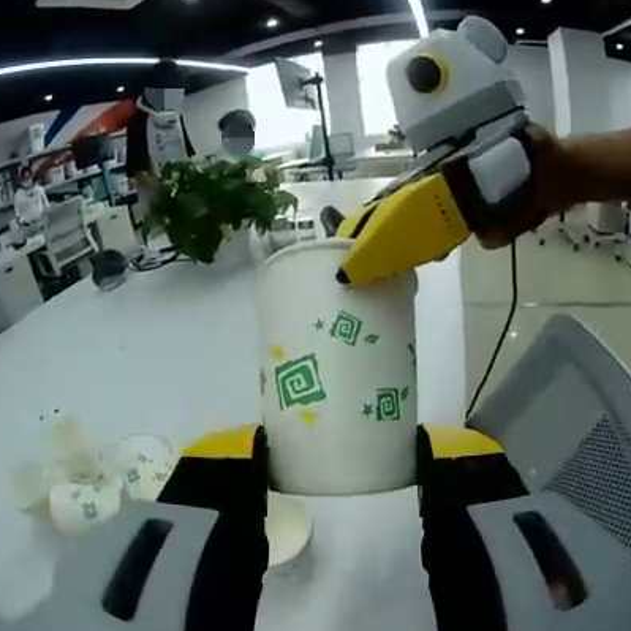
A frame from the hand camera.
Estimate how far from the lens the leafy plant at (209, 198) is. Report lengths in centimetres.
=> 71.2 cm
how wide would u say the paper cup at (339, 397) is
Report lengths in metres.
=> 0.052 m
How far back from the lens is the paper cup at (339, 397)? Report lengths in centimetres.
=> 9.3 cm
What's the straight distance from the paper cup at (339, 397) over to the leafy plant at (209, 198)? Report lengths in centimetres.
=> 71.3 cm
